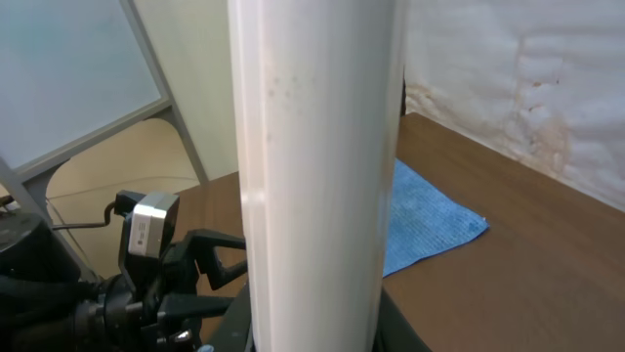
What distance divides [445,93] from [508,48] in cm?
20.4

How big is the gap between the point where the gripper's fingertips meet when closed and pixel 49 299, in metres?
0.255

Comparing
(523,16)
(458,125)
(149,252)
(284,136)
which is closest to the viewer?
(284,136)

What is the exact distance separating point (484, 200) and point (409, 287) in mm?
234

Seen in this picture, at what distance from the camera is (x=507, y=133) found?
2.115 ft

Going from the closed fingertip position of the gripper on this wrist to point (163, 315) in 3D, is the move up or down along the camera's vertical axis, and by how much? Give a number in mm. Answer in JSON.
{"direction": "down", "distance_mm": 68}

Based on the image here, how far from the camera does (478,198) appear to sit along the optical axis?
1.886 ft

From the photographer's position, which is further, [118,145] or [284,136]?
[118,145]

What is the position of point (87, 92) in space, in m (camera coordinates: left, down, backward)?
(0.618, -0.239, -0.879)

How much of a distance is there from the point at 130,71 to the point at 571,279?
1.115 metres

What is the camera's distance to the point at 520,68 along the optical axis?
57.1 centimetres

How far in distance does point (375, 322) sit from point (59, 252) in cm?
28.1

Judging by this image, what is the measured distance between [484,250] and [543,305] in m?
0.102

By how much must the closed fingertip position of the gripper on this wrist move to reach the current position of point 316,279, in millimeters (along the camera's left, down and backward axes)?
(-1, -12, 42)

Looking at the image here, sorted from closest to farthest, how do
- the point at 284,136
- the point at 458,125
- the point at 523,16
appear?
the point at 284,136, the point at 523,16, the point at 458,125

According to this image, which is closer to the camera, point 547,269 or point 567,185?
point 547,269

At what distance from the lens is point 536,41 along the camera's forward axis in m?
0.530

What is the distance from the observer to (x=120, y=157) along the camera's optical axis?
102.3cm

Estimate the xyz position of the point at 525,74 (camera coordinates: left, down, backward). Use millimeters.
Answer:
(-384, -186, -567)

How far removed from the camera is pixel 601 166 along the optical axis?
497mm

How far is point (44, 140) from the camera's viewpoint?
0.835m

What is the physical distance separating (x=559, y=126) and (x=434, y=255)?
0.314m

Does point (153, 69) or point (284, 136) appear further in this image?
point (153, 69)

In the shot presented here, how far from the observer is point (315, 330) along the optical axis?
0.061m

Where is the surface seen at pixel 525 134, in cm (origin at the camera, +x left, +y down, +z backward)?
(-40.9, -8.4, -60.4)

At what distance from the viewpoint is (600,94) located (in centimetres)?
46.8

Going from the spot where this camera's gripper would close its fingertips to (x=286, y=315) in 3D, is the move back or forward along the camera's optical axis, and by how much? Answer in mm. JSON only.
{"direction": "back", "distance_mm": 38}
